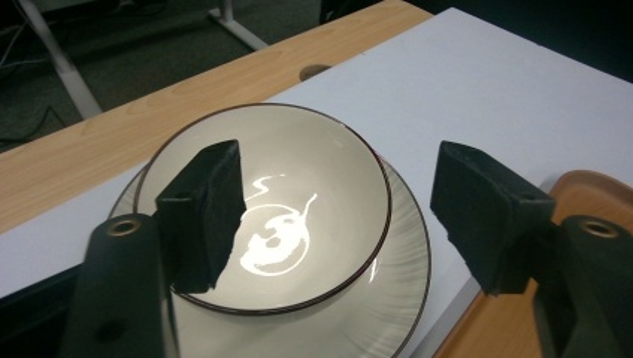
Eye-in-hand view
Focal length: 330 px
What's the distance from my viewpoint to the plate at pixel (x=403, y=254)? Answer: Approx. 7.5 inches.
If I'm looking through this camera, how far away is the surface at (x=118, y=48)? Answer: Approx. 61.2 inches.
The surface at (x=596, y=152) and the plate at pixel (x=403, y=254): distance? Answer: Approx. 9.3 inches.
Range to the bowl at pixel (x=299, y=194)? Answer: Approx. 8.4 inches.
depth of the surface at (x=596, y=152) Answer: Approx. 11.5 inches.
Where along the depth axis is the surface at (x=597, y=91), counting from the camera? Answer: Approx. 13.9 inches.
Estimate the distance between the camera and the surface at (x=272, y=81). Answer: Approx. 13.9 inches.
